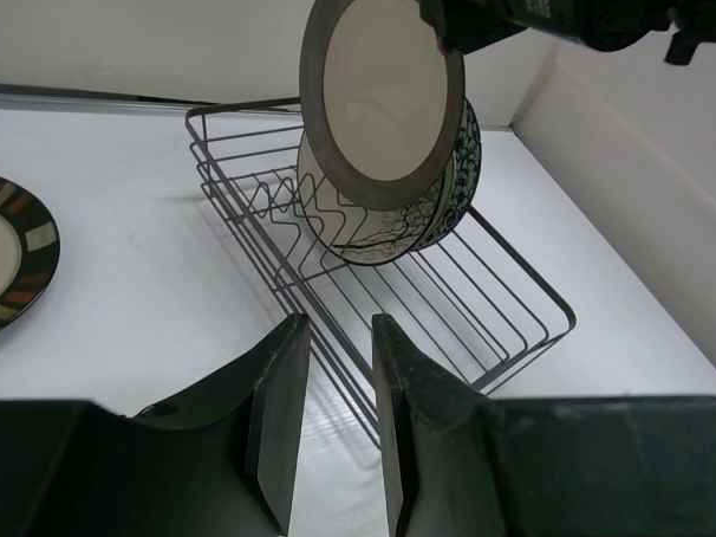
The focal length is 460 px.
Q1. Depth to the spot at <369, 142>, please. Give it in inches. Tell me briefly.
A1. The camera is separated from the spot at <369, 142> by 17.5in.

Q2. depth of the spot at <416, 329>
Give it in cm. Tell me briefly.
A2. Along the camera's viewing axis, the spot at <416, 329> is 54.1cm out.

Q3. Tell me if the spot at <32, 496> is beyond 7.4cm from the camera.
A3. no

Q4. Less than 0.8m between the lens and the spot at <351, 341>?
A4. yes

